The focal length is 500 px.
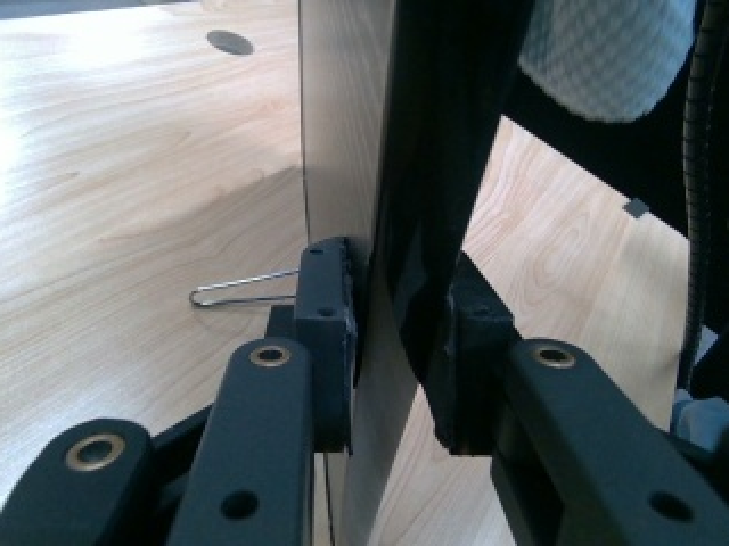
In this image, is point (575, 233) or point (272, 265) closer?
point (272, 265)

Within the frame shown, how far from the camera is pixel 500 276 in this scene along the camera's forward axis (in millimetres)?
410

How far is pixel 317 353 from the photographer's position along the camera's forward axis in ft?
0.27

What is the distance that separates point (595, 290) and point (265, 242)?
298 millimetres

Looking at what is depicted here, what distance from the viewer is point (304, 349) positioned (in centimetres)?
7.7

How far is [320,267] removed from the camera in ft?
0.34

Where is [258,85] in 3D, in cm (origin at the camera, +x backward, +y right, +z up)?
(-46.5, -10.1, 17.9)

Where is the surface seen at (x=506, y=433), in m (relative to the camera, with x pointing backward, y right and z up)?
(-0.081, 0.023, -0.026)

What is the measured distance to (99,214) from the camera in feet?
0.96

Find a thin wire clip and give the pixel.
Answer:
(226, 294)

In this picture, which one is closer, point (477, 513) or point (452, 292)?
point (452, 292)

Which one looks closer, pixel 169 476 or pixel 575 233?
pixel 169 476

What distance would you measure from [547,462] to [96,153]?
0.35m

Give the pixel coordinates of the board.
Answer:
(349, 171)

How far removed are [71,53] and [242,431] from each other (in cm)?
44.9

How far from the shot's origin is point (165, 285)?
0.28 m

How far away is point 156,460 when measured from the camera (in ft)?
0.21

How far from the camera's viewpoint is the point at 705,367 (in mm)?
459

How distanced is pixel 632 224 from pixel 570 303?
20.6cm
